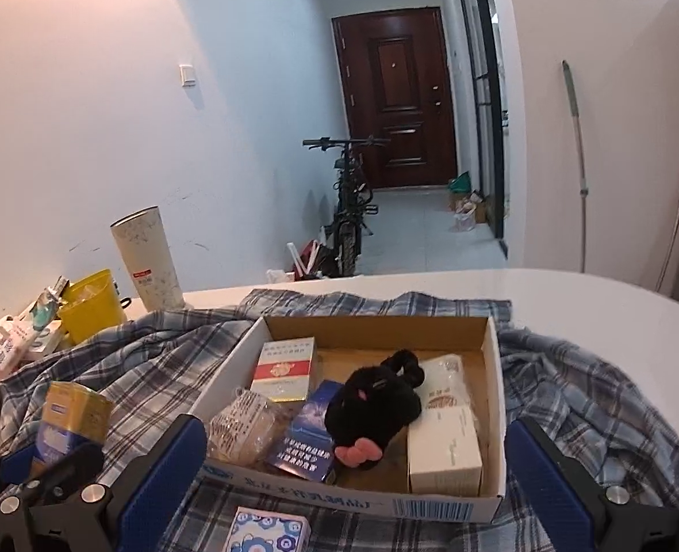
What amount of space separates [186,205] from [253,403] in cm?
114.0

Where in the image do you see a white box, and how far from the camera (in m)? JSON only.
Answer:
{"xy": [445, 444], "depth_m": 0.183}

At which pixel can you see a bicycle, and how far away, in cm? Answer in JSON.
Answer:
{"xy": [349, 196], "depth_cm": 245.9}

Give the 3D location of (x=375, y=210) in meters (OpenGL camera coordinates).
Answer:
(0.231, 0.434, -2.301)

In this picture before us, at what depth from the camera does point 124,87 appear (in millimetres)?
840

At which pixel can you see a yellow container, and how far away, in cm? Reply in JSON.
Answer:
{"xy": [90, 304], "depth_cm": 43.2}

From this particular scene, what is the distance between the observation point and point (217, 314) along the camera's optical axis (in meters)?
0.422

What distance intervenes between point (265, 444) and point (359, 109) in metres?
4.087

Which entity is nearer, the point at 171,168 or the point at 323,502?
the point at 323,502

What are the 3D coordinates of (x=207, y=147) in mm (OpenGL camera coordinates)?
(-539, 537, -1321)

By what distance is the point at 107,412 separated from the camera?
156 mm

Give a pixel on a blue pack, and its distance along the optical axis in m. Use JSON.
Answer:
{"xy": [305, 437], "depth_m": 0.244}

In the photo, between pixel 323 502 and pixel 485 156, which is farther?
pixel 485 156

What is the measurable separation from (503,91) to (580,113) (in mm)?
1072

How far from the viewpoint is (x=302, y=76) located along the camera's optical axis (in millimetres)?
2439

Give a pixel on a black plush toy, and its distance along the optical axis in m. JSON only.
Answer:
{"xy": [378, 403], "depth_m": 0.209}

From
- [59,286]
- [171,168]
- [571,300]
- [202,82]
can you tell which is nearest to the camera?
[571,300]

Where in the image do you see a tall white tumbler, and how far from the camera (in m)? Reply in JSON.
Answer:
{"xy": [147, 258], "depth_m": 0.469}

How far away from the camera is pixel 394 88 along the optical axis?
11.736 ft

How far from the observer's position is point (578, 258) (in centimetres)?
132.7

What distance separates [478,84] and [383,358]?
2838mm

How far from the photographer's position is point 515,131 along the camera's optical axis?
4.385 ft

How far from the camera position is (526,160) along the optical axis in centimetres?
124.7
